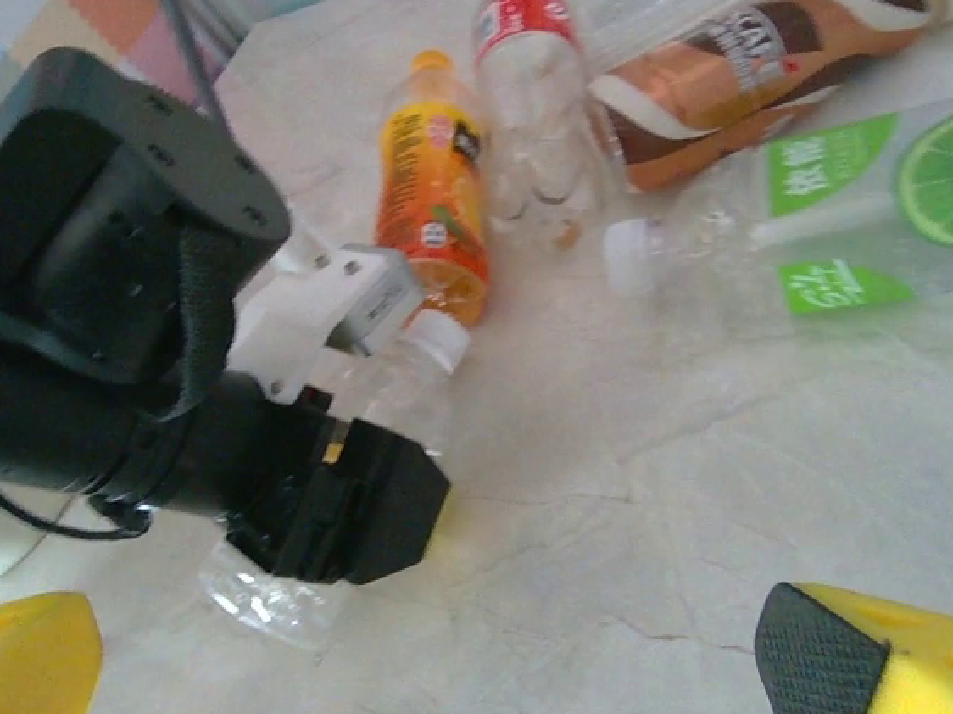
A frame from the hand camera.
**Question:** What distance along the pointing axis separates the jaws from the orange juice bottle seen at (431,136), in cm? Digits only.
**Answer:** 32

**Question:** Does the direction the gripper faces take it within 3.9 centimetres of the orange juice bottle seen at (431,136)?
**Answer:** Yes.

